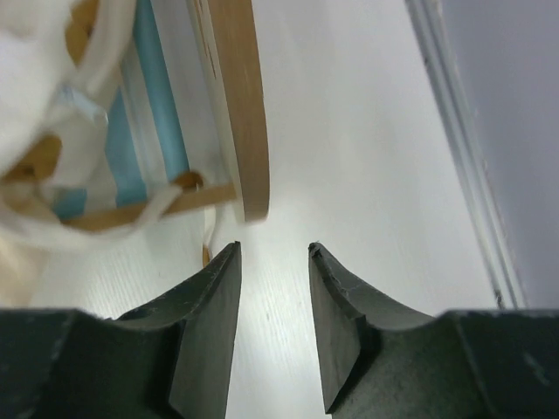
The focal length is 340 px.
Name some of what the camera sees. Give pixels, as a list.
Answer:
- blue-and-white striped mattress (157, 131)

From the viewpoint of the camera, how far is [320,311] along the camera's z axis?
110mm

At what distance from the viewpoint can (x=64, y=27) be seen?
0.484ft

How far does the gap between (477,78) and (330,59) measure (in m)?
0.169

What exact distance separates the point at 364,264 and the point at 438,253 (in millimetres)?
82

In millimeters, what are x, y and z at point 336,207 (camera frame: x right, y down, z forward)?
(57, -3, 338)

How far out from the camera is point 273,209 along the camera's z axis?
0.328 m

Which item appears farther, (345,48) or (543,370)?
(345,48)

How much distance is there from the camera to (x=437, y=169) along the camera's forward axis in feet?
1.169

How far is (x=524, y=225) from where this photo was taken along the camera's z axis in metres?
0.374

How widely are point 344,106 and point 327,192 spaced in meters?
0.091

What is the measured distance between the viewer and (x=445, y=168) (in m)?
0.358

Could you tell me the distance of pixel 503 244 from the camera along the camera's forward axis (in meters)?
0.373

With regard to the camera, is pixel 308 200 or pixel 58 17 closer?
pixel 58 17

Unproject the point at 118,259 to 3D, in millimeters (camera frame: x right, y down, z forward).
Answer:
(-145, 44, 306)

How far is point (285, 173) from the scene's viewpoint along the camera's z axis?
0.332 metres

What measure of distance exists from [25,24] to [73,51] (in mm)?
18

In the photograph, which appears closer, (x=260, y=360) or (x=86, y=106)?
(x=86, y=106)
